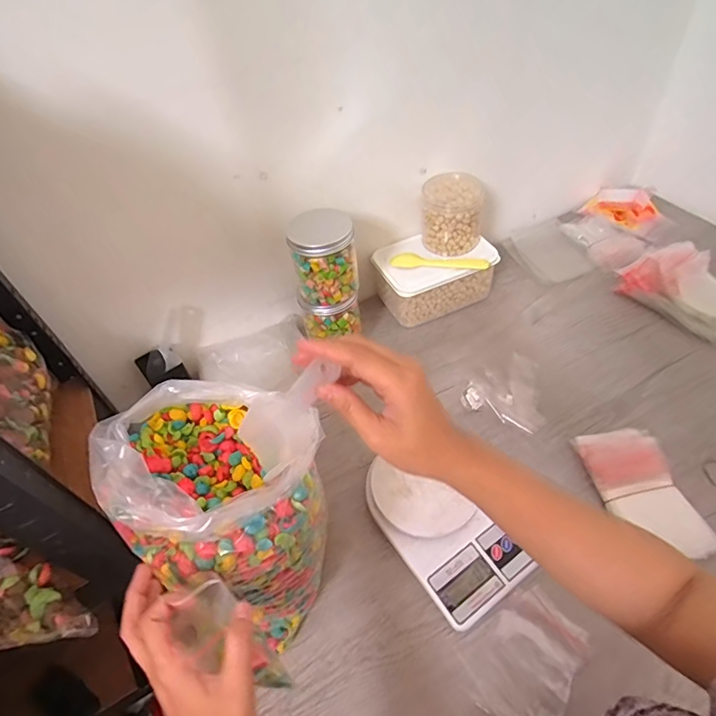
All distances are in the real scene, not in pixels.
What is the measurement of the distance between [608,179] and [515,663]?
1.081 metres

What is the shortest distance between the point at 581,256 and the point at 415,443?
30.38 inches

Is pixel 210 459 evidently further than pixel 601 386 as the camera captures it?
No

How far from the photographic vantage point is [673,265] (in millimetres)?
820

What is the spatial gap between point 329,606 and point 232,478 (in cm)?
22.2

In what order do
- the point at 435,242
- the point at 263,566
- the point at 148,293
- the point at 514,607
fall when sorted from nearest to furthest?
the point at 263,566, the point at 514,607, the point at 148,293, the point at 435,242

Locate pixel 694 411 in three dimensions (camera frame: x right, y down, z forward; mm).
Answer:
(501, 80, 692)

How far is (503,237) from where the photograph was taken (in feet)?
3.111

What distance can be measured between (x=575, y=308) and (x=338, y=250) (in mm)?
468

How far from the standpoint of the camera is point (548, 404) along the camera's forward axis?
27.22 inches

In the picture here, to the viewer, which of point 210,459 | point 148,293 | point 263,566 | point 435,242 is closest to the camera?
point 263,566

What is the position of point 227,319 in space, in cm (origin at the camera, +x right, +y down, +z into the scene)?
(-21.0, -6.3, 75.4)

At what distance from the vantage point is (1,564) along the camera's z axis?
40.3 cm

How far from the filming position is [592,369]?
755 mm

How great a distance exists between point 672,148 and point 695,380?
19.48 inches

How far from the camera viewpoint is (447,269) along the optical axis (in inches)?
30.53

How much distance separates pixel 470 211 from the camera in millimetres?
735

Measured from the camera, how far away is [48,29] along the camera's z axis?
0.468m

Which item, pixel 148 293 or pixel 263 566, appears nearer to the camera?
pixel 263 566

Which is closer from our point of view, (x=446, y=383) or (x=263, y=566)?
(x=263, y=566)

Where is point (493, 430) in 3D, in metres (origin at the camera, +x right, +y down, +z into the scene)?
(0.198, 0.105, 0.681)

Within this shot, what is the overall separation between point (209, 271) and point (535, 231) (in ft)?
2.113

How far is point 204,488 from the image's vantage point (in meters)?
0.433
